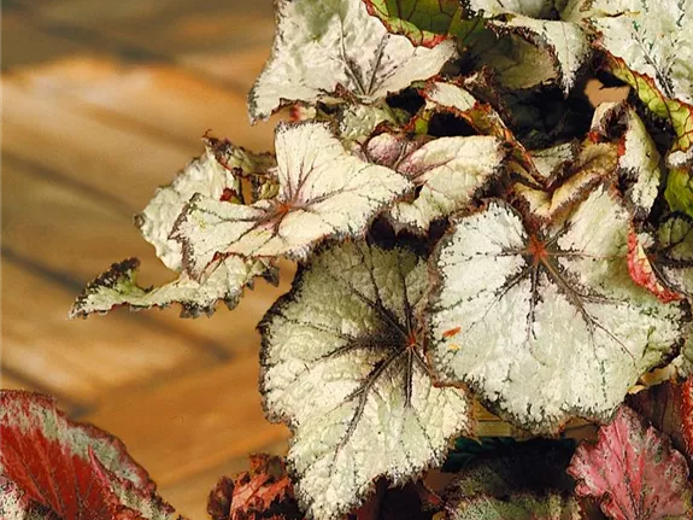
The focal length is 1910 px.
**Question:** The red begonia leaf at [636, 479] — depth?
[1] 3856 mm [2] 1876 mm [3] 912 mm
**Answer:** 3

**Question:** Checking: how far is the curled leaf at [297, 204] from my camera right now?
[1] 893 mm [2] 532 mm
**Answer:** 1

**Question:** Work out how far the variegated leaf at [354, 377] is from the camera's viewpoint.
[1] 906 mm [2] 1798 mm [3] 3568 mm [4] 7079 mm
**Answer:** 1

